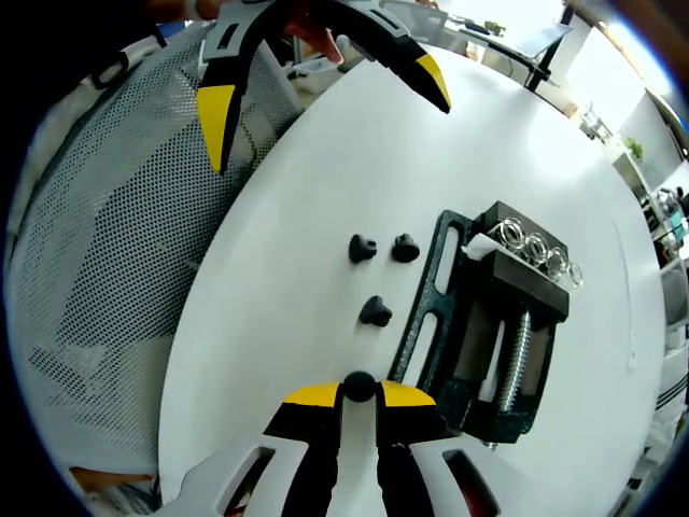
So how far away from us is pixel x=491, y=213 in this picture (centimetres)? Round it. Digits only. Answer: 14
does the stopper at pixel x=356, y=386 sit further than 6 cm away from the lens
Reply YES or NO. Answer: YES.
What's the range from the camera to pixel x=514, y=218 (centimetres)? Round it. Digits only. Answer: 13
